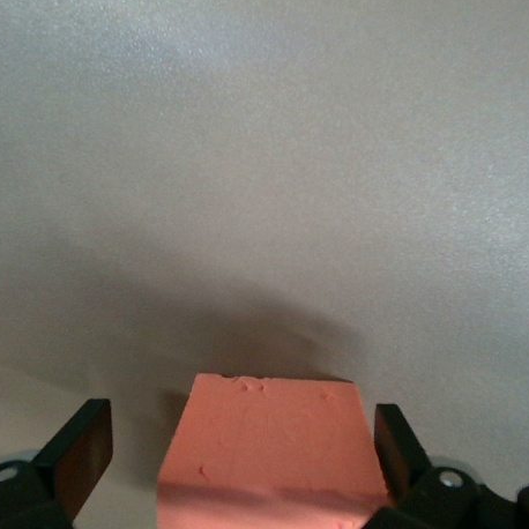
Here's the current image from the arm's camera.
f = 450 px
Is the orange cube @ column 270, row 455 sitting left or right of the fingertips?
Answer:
right
